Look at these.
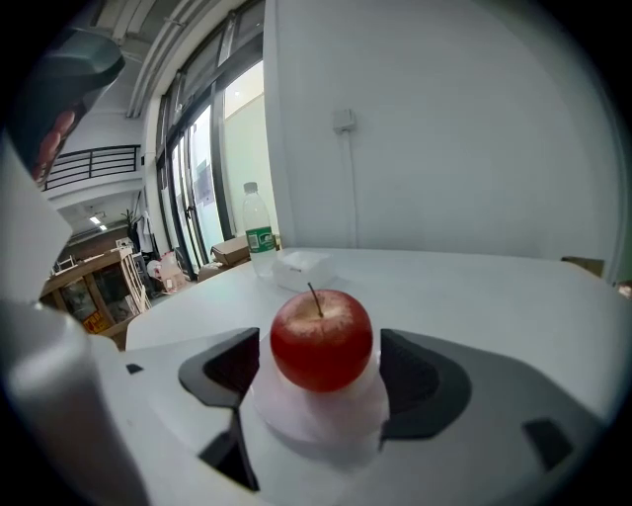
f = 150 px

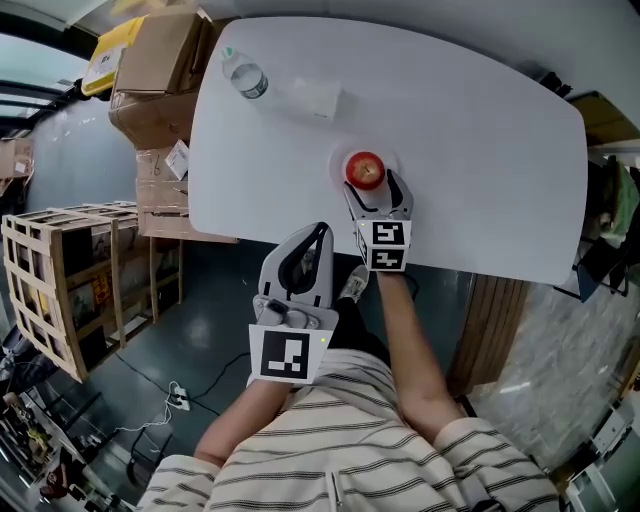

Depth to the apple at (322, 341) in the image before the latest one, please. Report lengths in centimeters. 6.6 cm
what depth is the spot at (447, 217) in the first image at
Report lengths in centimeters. 41.4 cm
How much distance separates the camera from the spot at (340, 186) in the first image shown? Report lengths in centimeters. 54.2 cm
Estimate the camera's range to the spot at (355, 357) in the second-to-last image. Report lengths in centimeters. 6.6 cm
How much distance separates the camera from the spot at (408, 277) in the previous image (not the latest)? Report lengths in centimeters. 27.5 cm
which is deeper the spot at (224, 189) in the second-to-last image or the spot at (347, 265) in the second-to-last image the spot at (224, 189) in the second-to-last image
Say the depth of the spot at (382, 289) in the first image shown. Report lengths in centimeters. 25.2 cm
